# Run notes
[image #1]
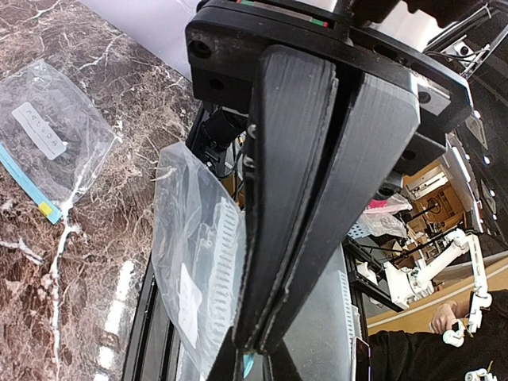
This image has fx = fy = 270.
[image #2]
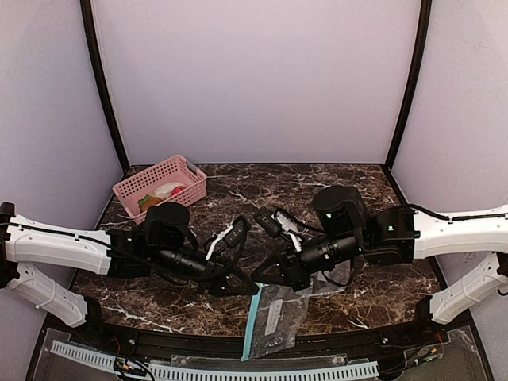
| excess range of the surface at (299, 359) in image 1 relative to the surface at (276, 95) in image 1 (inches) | 12.3 |
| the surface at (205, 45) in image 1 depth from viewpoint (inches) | 2.9 |
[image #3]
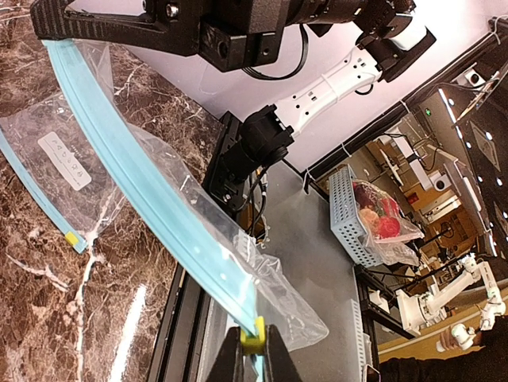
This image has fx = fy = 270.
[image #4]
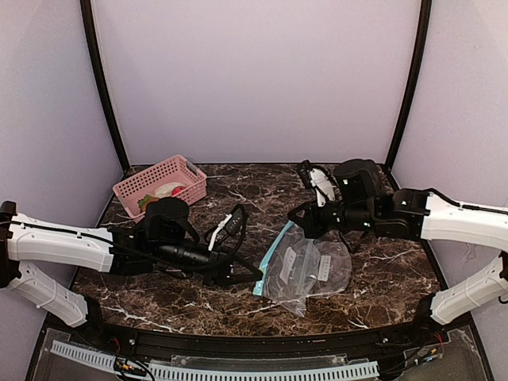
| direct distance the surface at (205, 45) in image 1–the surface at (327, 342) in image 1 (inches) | 20.7 |
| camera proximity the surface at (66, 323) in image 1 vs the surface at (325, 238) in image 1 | surface at (325, 238) in image 1 |
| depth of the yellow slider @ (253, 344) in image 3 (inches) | 3.1 |
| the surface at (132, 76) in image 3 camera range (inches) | 18.7 |
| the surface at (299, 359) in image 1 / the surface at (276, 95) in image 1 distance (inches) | 17.2 |
